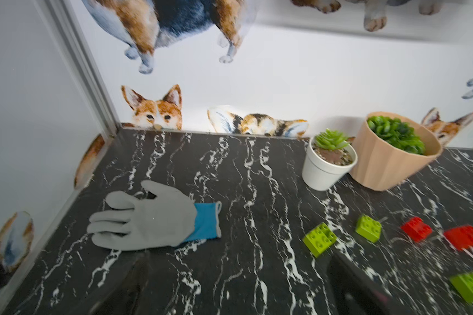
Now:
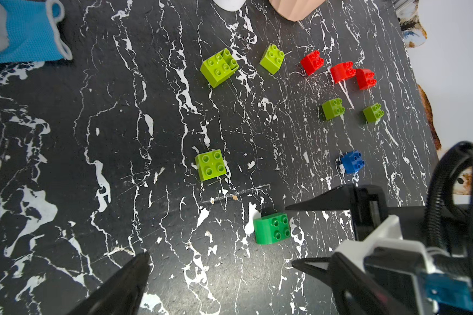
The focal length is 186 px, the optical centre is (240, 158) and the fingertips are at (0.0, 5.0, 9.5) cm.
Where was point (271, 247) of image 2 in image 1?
out of view
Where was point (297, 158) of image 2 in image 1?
out of view
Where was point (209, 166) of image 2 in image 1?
out of view
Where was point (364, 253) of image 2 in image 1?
out of view
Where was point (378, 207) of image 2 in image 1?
out of view
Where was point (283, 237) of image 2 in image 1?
out of view
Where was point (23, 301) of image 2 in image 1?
out of view
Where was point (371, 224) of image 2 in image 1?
out of view
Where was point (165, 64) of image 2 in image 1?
[276, 237]
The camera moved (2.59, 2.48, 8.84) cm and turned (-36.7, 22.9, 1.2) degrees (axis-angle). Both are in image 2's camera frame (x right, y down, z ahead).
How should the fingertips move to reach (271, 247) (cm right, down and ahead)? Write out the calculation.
In image 1: out of view, so can't triangulate
Estimated depth ≈ 27.3 cm
Right of the camera ≈ 4.6 cm
Down from the camera ≈ 12.3 cm
From the fingertips = (right, down, depth) − fingertips = (4.6, 12.3, 27.3) − (0.0, 5.0, 9.5) = (4.6, 7.3, 17.8) cm
Is that point where the fingertips would close? no
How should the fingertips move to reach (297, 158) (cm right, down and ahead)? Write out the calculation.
In image 1: out of view, so can't triangulate
Estimated depth ≈ 32.2 cm
Right of the camera ≈ 10.1 cm
Down from the camera ≈ 0.0 cm
From the fingertips = (right, down, depth) − fingertips = (10.1, 0.0, 32.2) − (0.0, 5.0, 9.5) = (10.1, -5.0, 22.7) cm
Is that point where the fingertips would close? no
